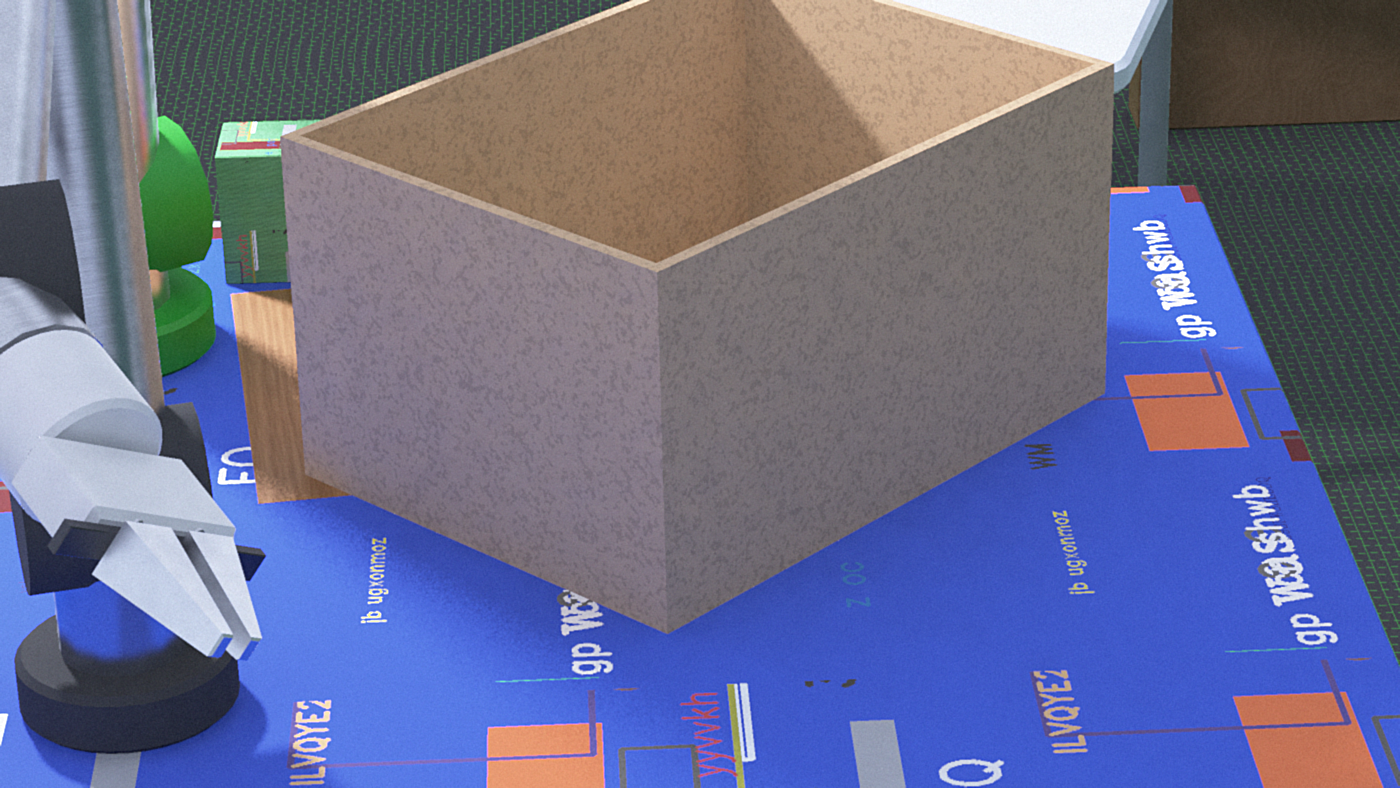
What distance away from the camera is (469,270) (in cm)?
209.8

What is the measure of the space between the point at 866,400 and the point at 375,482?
29.9 cm

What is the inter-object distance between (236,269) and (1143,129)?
1.400 meters

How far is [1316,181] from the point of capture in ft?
13.815

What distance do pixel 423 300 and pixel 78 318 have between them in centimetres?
53.6

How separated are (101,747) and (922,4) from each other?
5.332 feet

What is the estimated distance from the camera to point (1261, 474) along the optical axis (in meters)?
2.245

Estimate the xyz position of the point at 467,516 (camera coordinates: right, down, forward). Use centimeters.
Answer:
(-13.5, 7.1, 217.5)

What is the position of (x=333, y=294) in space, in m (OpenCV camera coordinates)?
(-0.214, -0.058, 2.191)

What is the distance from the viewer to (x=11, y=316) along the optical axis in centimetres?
158.7

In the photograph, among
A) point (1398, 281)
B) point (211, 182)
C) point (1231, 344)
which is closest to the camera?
point (1231, 344)

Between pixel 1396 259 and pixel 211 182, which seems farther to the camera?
pixel 211 182

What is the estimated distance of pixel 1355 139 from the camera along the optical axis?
4.320m

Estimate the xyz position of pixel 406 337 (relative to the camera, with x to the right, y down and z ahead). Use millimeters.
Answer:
(-168, -32, 2158)

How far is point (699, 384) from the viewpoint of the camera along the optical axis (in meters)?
2.044

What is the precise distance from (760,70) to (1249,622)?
22.18 inches

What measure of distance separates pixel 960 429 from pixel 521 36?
98.95 inches

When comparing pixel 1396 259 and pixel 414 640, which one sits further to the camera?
pixel 1396 259

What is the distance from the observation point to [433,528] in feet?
7.223

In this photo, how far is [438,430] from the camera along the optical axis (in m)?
2.166

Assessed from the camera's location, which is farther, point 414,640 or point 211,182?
point 211,182

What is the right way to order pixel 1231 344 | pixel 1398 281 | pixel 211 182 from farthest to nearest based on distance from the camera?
pixel 211 182
pixel 1398 281
pixel 1231 344

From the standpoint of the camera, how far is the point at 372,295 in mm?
2166
